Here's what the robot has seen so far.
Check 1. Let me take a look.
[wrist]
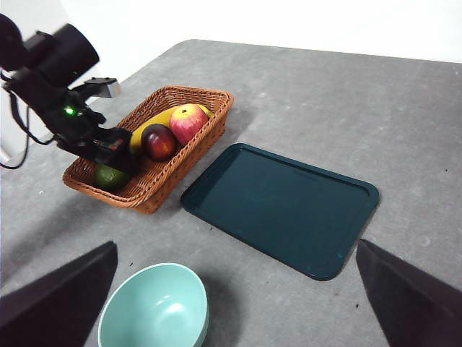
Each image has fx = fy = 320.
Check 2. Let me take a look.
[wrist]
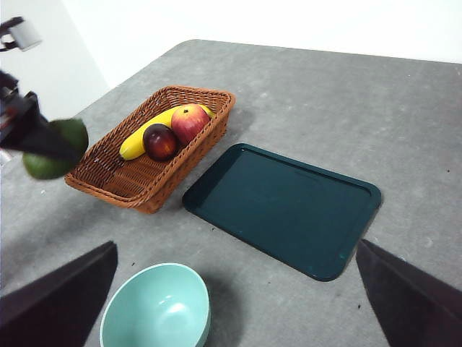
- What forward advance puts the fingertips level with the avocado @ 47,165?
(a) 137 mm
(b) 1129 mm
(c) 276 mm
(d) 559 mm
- (c)
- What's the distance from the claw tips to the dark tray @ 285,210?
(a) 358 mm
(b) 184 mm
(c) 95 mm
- (a)
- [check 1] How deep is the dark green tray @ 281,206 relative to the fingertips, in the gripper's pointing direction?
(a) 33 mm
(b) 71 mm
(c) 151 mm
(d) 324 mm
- (d)
